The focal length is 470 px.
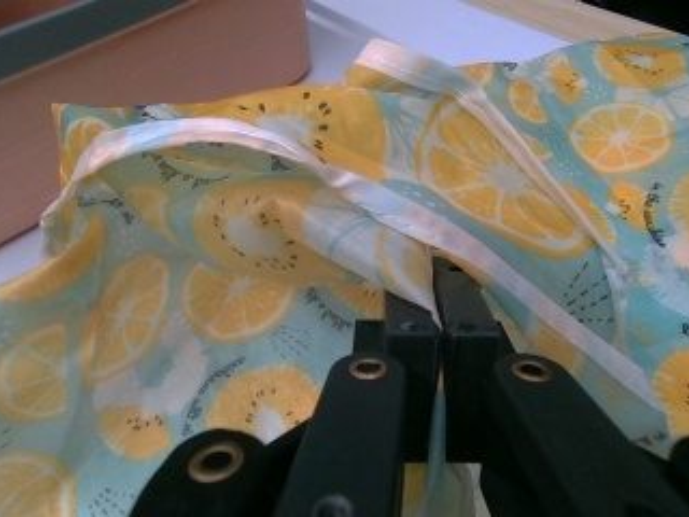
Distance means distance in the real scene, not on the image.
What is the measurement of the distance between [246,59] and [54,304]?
168mm

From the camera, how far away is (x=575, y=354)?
5.18 inches

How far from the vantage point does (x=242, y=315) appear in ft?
0.57

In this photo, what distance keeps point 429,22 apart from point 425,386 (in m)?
0.32

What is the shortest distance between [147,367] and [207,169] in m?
0.09

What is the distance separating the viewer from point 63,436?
6.76 inches

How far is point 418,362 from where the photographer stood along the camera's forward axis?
7.8 centimetres

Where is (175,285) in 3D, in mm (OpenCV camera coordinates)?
(-62, 10, 177)

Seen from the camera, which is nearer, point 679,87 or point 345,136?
point 345,136

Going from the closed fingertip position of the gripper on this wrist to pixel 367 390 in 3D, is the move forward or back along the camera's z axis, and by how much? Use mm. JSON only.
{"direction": "back", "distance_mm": 47}

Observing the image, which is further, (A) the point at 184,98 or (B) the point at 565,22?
(B) the point at 565,22

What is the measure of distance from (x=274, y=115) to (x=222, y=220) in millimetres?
32

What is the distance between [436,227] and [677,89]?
218 mm

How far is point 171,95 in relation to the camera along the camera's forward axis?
254 mm

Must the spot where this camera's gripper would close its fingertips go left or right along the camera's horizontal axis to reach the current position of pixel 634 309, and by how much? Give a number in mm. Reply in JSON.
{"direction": "right", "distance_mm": 100}

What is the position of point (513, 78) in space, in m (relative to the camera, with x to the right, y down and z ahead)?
(0.095, -0.102, 0.258)

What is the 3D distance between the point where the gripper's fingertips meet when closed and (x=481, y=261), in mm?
18

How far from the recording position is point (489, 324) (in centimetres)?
7.8

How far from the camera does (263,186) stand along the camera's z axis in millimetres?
120

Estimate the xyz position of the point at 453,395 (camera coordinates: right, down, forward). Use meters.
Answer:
(0.018, 0.023, 0.077)

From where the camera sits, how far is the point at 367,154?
0.14m

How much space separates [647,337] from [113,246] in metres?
0.20

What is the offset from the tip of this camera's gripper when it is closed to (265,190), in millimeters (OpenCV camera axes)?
(-35, -23, 6)

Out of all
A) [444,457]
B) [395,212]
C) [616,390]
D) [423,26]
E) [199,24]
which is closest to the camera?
[444,457]

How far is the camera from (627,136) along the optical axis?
0.23 metres

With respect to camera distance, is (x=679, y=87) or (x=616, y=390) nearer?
(x=616, y=390)

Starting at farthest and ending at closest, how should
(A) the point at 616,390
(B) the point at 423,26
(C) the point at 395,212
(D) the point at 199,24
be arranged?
(B) the point at 423,26
(D) the point at 199,24
(A) the point at 616,390
(C) the point at 395,212
